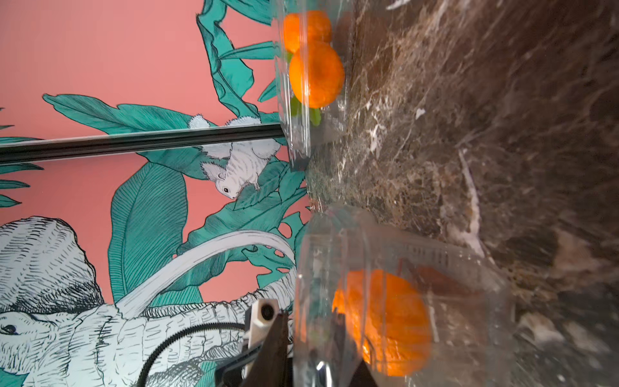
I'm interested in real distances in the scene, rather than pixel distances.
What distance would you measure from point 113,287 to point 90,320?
0.080 metres

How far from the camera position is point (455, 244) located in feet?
0.436

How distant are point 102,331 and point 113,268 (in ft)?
0.444

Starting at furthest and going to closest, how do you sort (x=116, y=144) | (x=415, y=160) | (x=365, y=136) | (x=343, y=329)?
(x=116, y=144)
(x=365, y=136)
(x=415, y=160)
(x=343, y=329)

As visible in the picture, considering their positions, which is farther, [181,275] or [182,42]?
[181,275]

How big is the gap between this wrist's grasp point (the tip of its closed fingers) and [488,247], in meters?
0.099

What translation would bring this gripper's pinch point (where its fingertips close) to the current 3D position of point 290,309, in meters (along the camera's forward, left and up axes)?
(0.485, 0.043, -0.225)

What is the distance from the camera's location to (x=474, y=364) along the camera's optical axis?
12.2 centimetres

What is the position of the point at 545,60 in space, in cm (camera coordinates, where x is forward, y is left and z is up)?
(8.2, -9.0, 4.9)

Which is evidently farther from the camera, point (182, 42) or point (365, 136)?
point (182, 42)

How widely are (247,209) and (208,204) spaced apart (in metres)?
0.109

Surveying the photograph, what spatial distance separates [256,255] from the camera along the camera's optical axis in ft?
1.967

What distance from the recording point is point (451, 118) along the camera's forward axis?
0.125 metres

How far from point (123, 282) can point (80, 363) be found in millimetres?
176

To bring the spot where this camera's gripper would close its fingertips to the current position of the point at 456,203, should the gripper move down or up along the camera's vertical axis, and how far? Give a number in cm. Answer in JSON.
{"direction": "up", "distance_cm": 4.8}

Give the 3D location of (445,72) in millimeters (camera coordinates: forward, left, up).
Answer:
(125, -80, 68)

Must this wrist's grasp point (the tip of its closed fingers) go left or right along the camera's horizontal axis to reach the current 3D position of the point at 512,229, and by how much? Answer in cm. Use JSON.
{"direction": "right", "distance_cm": 9.5}

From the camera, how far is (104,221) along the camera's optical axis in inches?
22.45

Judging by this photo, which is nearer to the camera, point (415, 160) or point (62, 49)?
point (415, 160)

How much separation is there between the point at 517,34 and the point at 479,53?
16mm

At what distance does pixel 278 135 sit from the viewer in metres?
0.669

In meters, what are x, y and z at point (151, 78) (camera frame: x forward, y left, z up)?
(0.442, 0.317, 0.230)

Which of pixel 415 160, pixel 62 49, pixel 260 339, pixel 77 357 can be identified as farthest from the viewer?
pixel 77 357

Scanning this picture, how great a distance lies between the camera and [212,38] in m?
0.384

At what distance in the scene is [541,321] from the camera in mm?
93

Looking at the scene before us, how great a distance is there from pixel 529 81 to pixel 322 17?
8.35 inches

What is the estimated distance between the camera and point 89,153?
0.594m
